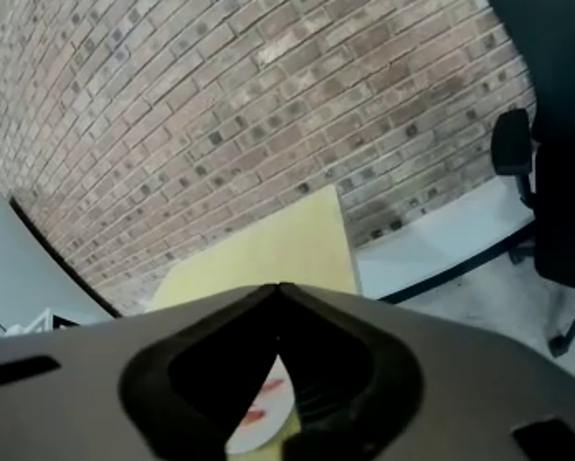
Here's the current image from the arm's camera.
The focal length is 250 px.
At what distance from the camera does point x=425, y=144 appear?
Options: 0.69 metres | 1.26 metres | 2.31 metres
0.69 metres
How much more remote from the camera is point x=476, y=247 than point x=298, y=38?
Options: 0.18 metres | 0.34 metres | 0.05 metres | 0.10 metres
0.34 metres
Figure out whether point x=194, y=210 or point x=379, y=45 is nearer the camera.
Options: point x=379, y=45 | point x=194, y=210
point x=379, y=45
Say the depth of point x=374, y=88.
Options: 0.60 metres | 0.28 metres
0.60 metres
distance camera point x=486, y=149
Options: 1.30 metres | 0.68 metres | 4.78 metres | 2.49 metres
0.68 metres
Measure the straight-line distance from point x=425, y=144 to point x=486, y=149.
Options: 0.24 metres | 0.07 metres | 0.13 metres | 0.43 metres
0.24 metres
